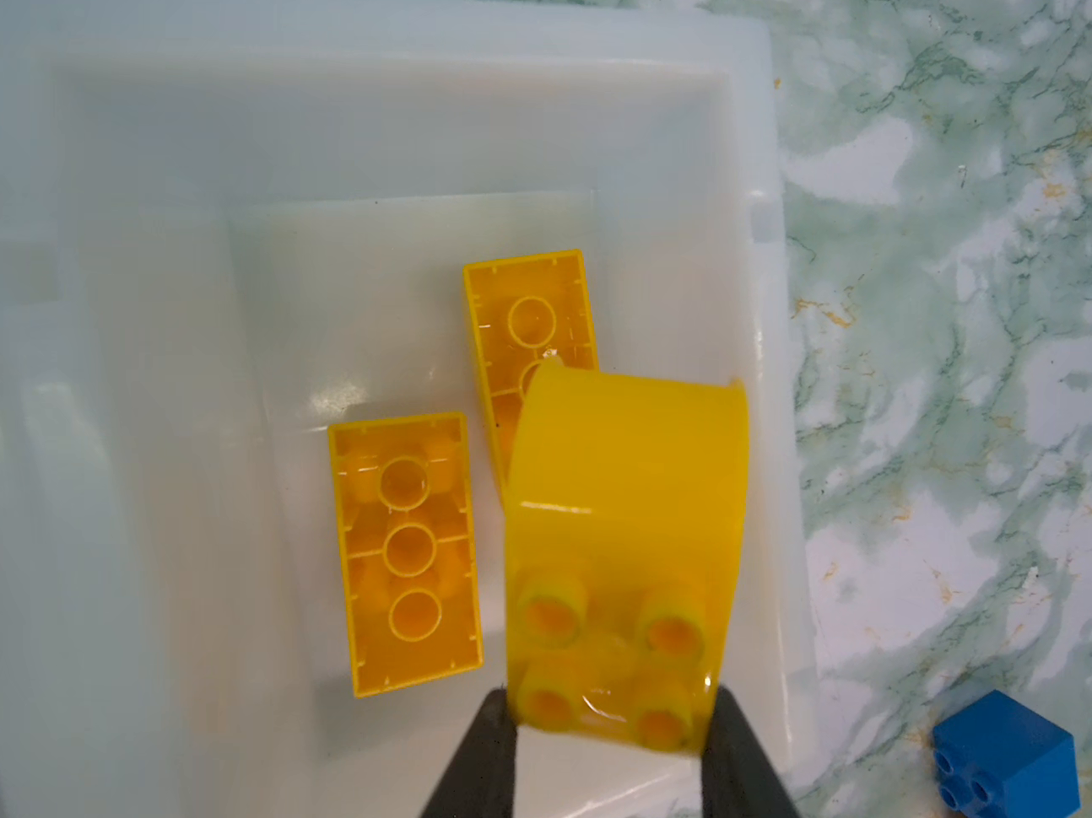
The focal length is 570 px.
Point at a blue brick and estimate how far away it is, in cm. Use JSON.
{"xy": [1006, 757], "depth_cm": 22.0}
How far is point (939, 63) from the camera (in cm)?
21.6
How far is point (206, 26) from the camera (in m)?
0.076
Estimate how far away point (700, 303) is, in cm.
12.4
